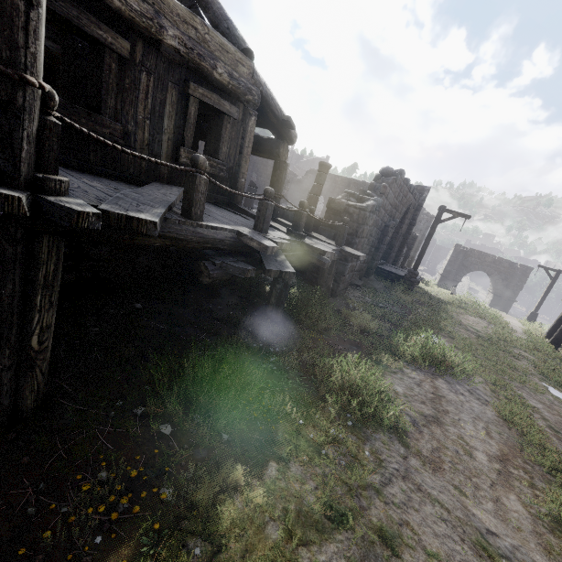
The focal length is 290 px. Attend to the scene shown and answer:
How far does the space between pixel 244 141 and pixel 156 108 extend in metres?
2.22

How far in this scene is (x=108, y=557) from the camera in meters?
2.07

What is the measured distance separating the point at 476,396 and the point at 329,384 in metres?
3.29

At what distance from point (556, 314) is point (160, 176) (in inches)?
3595

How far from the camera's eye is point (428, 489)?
3246mm

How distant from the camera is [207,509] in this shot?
2456 millimetres

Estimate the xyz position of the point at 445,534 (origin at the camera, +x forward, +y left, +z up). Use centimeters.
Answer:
(279, -160, -247)

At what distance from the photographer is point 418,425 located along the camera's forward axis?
4.30 m

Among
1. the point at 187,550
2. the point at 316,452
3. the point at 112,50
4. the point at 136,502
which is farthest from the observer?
the point at 112,50

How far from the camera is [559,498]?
3699mm

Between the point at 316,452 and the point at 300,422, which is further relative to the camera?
the point at 300,422

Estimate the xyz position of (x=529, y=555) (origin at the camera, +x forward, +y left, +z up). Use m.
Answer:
(2.86, -2.50, -2.75)

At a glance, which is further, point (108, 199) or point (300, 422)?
point (300, 422)

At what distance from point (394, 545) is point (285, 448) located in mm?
1294

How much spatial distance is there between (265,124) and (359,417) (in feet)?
24.8

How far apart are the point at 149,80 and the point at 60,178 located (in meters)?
3.49

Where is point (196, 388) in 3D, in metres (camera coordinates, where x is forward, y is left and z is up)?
(3.61, 1.04, -1.33)

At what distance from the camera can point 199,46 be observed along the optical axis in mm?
5304

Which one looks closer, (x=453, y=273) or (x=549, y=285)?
(x=549, y=285)

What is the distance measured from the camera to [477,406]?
5.40m

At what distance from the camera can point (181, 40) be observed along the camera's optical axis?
16.3ft

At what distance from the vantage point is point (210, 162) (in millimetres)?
6298

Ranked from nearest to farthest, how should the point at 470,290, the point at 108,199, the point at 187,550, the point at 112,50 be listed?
the point at 187,550
the point at 108,199
the point at 112,50
the point at 470,290
